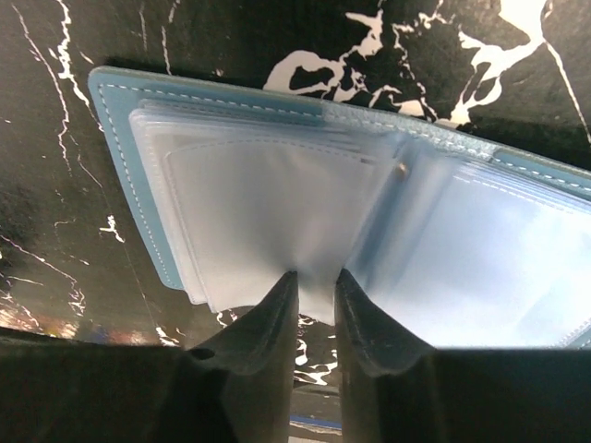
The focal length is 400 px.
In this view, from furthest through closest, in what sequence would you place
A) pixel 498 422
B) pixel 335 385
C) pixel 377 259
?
1. pixel 335 385
2. pixel 377 259
3. pixel 498 422

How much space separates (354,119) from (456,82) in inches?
0.98

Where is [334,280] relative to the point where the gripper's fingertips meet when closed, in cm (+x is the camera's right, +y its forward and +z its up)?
(0.6, -1.0, 0.0)

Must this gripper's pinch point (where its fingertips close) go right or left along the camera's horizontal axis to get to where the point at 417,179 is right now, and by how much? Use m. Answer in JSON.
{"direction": "right", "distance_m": 0.025}

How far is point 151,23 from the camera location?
3.59 inches

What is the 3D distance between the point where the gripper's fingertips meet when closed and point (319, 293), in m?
0.007

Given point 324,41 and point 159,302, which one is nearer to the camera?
point 324,41

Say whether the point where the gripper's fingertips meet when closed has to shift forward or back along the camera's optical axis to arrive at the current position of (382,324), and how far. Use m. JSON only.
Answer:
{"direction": "back", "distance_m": 0.058}

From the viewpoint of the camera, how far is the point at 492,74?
3.38 inches

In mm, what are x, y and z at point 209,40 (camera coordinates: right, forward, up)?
(-19, 92, 41)

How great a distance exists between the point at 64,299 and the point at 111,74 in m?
0.156

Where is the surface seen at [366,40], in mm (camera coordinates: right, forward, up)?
(15, 86, 39)

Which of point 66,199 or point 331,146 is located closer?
point 331,146

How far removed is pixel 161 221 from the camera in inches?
5.56

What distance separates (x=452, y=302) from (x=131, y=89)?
0.390 ft

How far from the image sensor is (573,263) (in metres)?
0.112

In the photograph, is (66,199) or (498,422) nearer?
(498,422)

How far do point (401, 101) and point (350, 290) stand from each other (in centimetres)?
5.5

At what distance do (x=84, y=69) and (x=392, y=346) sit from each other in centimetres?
9.9

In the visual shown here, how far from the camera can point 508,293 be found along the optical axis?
0.127 metres

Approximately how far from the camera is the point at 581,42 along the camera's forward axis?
7.8cm

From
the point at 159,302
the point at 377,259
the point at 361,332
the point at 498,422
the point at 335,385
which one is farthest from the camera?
the point at 335,385

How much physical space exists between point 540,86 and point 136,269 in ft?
0.534

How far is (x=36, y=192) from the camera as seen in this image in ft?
0.482

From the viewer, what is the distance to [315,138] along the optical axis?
0.102 metres

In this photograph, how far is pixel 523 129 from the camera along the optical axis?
0.310ft

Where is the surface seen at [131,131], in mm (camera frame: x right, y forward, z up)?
(-45, 113, 25)
